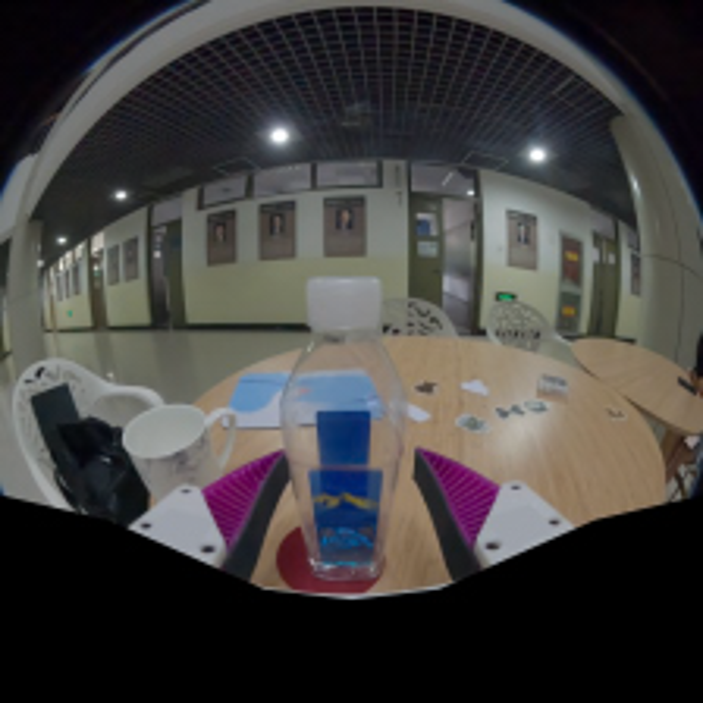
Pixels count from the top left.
Question: how far away is the surface at 440,284 from the camera in this shot
(A) 1814 centimeters
(B) 381 centimeters
(C) 174 centimeters
(D) 831 centimeters
Answer: B

Question: how far away is the surface at 346,196 from the camera in this shot
(A) 711 centimeters
(B) 357 centimeters
(C) 1418 centimeters
Answer: B

Question: how far away is the surface at 494,240 from the camera in this shot
(A) 515 centimeters
(B) 344 centimeters
Answer: B

Question: how far away is the surface at 522,271 from the camera in this shot
(A) 352 centimeters
(B) 1299 centimeters
(C) 2498 centimeters
(D) 676 centimeters
Answer: A

Question: how far away is the surface at 331,133 from the camera in this shot
(A) 124 centimeters
(B) 241 centimeters
Answer: B

Question: how far away is the surface at 152,378 from the camera in this shot
(A) 243 centimeters
(B) 345 centimeters
Answer: A

Question: Find the real distance, not the image one, between the surface at 440,284 and the surface at 346,196.
(A) 189 centimeters
(B) 52 centimeters
(C) 100 centimeters
(D) 28 centimeters
Answer: A

Question: Depth of the surface at 164,293 from the viewer?
(A) 296 centimeters
(B) 447 centimeters
(C) 196 centimeters
(D) 674 centimeters
Answer: B

